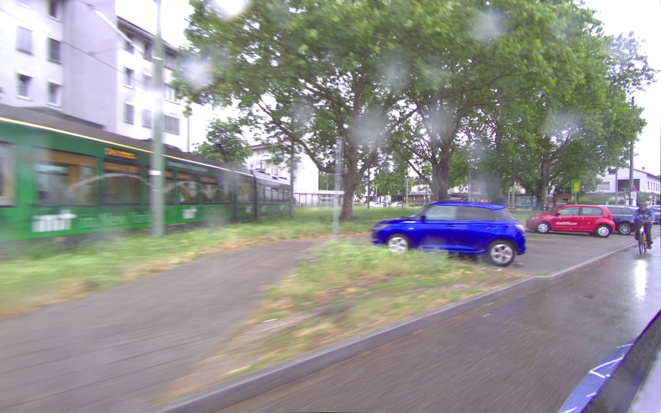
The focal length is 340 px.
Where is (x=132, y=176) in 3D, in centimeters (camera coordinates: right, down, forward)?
(-584, -75, 1030)

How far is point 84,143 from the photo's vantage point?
28.2 ft

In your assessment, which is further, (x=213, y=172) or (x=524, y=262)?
(x=213, y=172)

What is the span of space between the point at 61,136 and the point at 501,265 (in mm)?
10688

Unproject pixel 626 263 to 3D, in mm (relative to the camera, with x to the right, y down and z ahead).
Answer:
(7966, 1544, 9059)

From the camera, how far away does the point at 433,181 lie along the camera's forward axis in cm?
3182

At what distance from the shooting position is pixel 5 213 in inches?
268

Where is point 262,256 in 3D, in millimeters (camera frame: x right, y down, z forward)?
(-1495, 1212, 7997)

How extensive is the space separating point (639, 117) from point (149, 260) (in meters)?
39.1

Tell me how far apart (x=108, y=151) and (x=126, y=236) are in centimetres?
245

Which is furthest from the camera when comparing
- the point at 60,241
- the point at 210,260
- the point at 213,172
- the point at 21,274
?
the point at 213,172

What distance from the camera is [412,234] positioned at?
8.74 metres

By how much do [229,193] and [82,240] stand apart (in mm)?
9444

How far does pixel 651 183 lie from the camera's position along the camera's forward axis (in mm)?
64197

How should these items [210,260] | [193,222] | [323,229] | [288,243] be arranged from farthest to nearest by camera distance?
[193,222]
[323,229]
[288,243]
[210,260]

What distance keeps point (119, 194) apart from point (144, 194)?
1.09 meters

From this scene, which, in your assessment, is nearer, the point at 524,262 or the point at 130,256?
the point at 130,256

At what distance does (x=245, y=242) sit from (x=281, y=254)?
232cm

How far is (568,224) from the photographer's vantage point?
16.5 meters

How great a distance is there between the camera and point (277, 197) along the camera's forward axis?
26.6 m

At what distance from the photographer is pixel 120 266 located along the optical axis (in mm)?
6018

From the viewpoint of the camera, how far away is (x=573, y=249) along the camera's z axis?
35.9 ft

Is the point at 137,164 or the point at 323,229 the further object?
the point at 323,229
